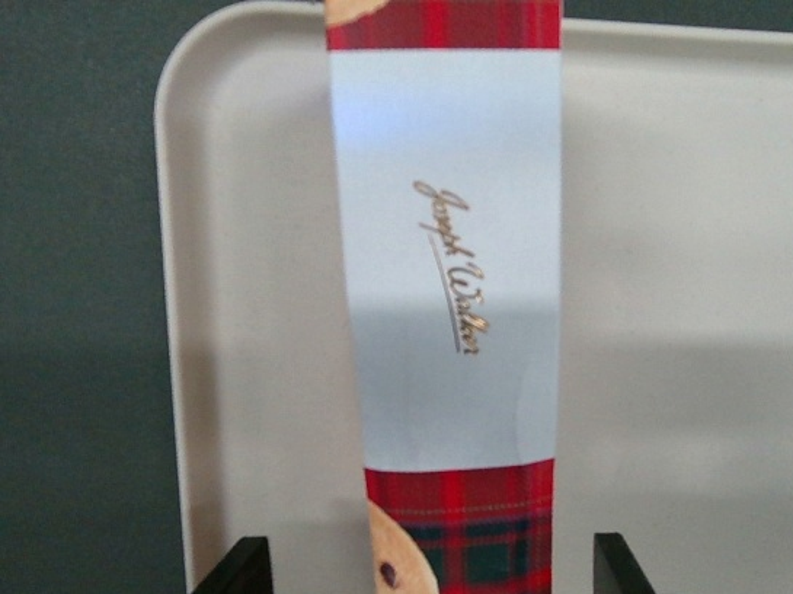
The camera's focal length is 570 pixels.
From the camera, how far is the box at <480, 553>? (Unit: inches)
about 5.1 in
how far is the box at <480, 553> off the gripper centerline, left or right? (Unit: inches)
0.6 in to the right
